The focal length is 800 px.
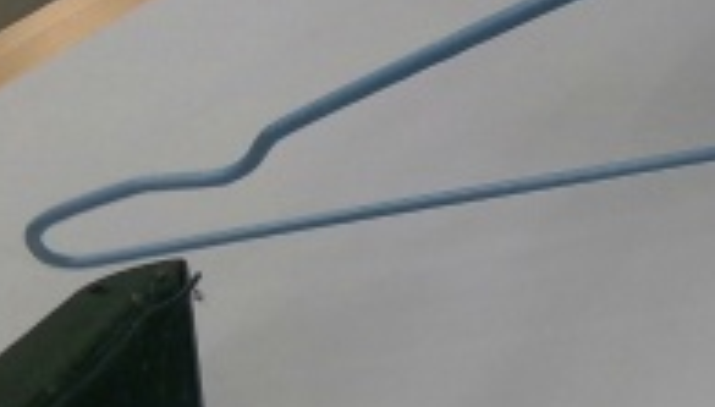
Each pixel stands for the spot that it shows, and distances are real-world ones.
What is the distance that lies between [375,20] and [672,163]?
179 mm

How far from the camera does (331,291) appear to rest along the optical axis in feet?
0.959

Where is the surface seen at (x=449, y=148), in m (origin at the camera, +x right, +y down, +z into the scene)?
(0.039, -0.023, 0.337)

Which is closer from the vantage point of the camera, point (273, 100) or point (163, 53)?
point (273, 100)

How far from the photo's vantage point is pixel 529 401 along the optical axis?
24.4 centimetres

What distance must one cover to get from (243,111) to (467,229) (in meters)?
0.133

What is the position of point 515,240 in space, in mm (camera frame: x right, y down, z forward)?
(59, 14, 293)

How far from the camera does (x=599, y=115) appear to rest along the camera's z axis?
1.099 ft

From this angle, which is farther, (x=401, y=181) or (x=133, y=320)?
(x=401, y=181)

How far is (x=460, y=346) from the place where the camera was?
0.264m

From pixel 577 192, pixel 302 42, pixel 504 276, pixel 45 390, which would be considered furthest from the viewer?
pixel 302 42

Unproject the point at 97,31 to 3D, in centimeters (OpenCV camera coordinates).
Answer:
(-14.0, -9.3, 45.7)

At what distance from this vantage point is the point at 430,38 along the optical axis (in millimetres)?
399

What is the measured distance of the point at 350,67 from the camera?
392mm

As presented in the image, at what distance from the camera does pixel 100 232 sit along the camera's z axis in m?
0.338

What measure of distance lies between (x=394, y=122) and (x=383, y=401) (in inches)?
5.59

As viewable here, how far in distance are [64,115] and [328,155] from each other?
0.140m

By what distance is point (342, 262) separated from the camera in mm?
301

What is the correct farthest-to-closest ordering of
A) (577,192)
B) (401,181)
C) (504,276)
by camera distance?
(401,181) → (577,192) → (504,276)

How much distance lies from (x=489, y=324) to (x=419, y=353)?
0.026 m

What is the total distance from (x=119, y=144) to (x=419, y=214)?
0.152 meters

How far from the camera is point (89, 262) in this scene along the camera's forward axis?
12.82 inches
